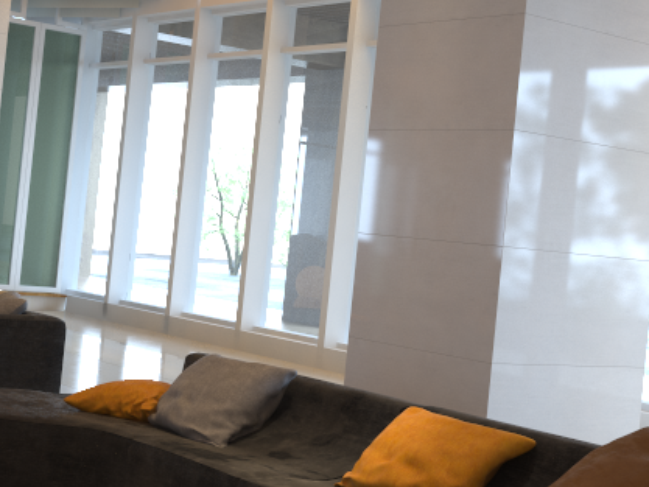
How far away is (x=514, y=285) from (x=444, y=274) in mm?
458

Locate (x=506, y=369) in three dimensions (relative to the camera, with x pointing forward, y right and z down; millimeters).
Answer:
(7382, 978, 675)

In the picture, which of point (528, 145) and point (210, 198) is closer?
point (528, 145)

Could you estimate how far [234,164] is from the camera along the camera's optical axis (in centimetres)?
1438

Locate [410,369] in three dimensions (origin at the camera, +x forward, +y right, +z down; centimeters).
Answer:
(784, 49, 71)

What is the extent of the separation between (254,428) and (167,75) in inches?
400

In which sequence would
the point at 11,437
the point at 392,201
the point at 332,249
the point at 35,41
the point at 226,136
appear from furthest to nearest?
the point at 35,41 > the point at 226,136 > the point at 332,249 > the point at 392,201 > the point at 11,437

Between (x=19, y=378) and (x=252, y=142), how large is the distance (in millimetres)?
6532

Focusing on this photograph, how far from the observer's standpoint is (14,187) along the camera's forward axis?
646 inches

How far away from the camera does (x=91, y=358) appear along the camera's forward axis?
38.2ft

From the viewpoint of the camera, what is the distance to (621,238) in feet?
25.8

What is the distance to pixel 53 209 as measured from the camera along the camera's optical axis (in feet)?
54.9

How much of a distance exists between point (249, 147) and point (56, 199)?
141 inches

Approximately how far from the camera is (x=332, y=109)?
515 inches

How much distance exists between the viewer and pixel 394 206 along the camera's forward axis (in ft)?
26.4

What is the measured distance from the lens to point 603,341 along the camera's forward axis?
7829 millimetres

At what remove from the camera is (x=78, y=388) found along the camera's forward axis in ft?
31.6

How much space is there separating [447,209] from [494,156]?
1.48ft

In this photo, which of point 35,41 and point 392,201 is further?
point 35,41

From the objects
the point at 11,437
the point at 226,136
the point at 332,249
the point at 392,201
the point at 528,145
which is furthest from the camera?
the point at 226,136

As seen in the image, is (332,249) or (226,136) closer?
(332,249)

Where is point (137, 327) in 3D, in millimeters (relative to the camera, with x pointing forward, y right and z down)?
(15274, -2045, 920)

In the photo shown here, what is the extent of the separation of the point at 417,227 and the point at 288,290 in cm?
566
